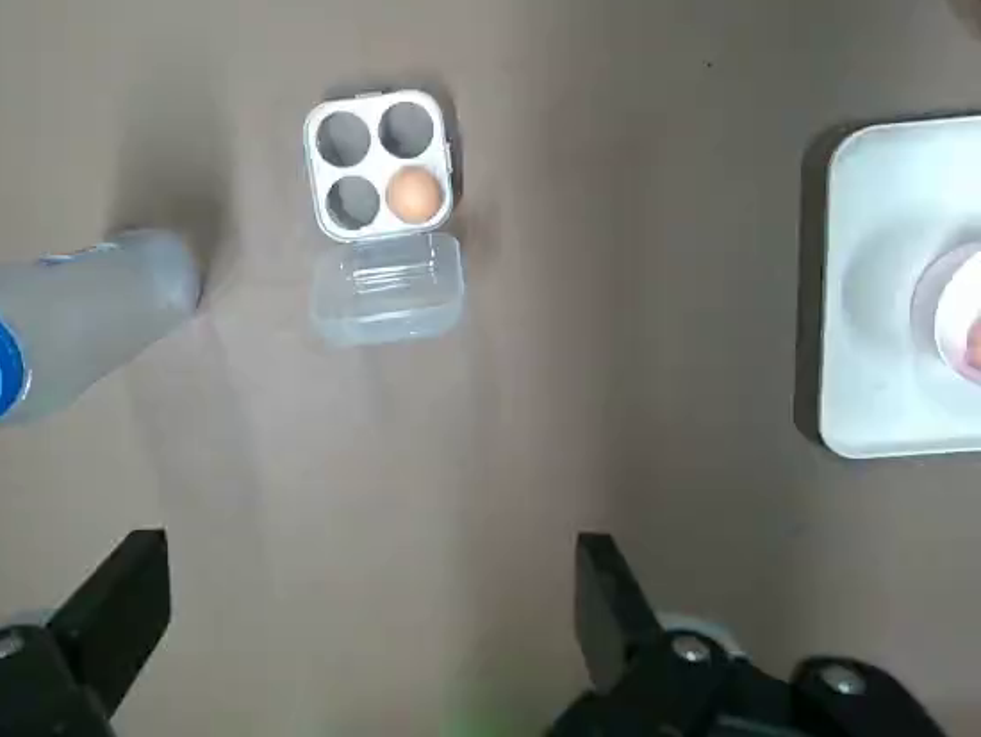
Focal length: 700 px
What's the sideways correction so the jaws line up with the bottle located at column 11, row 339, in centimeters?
left 19.3 centimeters
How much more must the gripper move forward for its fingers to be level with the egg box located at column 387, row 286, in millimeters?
roughly 384 millimeters
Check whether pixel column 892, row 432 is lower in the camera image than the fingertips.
no
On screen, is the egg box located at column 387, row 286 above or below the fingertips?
above
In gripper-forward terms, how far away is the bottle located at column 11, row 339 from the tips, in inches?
roughly 7.2 inches
